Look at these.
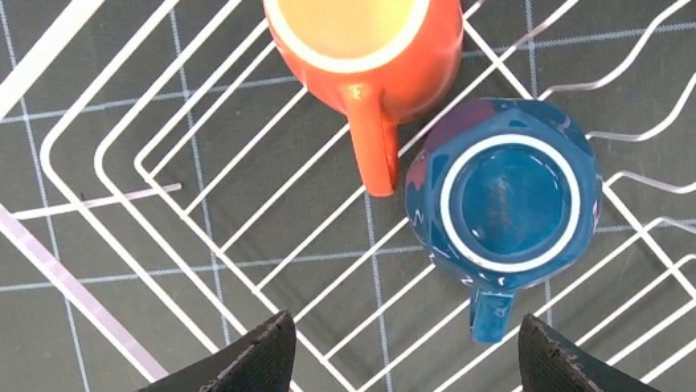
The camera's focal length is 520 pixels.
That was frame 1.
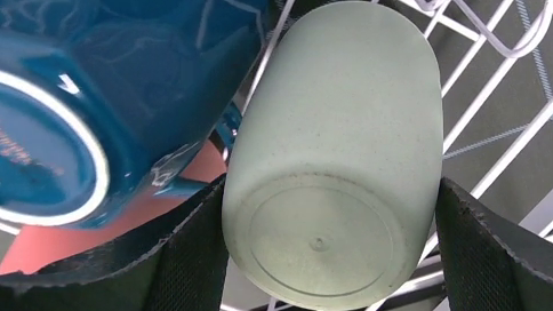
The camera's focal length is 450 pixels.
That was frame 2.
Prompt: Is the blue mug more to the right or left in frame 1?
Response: right

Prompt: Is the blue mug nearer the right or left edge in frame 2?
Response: left

